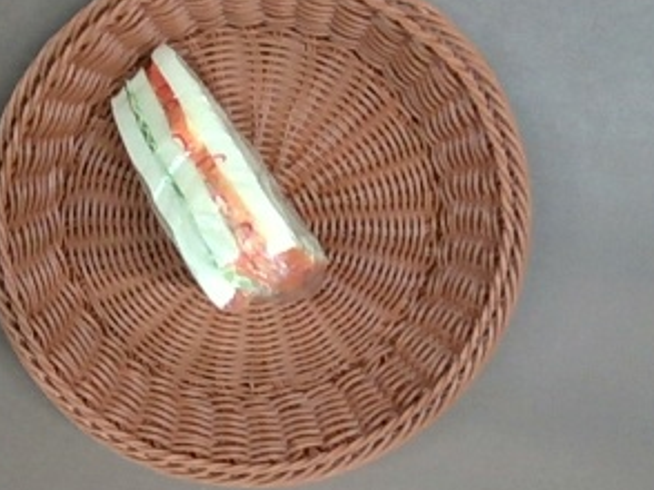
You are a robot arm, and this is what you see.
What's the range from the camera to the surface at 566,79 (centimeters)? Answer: 53.1
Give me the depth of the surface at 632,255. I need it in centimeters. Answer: 55.9
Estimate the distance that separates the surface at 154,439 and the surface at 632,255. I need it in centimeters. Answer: 31.1
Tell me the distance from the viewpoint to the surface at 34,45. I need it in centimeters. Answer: 48.2
